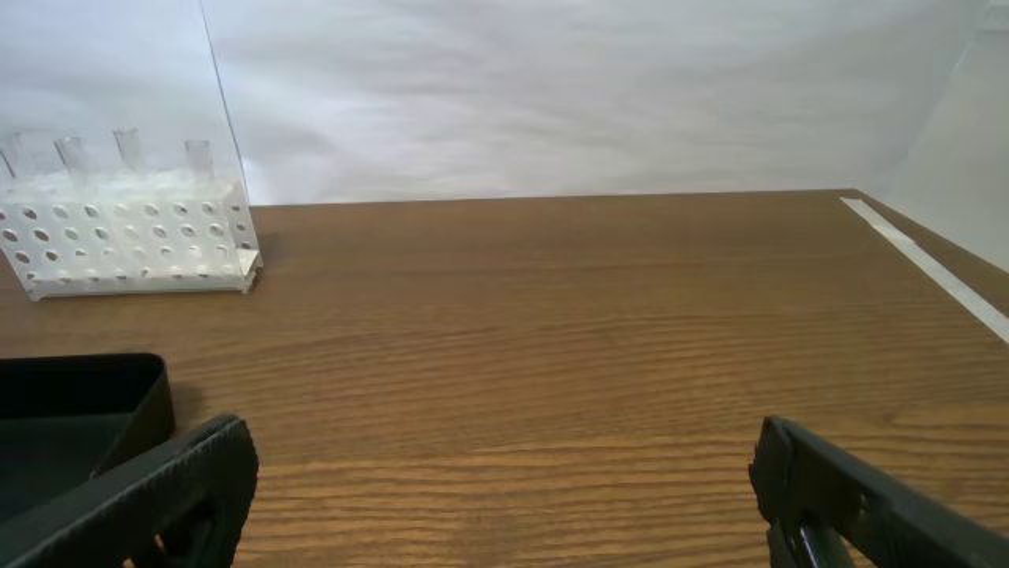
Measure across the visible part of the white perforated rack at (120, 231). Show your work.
Physical size ≈ 10.2 cm
Edges: (127, 171), (132, 293)
Apparent size = √((132 − 127)² + (293 − 171)²) = 122 px
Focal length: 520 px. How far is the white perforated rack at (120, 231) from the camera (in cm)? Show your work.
Distance = focal length × physical size / apparent size = 520 × 10.2 / 122 = 43.5 cm
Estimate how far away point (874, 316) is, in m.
0.442
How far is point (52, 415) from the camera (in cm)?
31.8
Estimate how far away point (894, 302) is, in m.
0.462
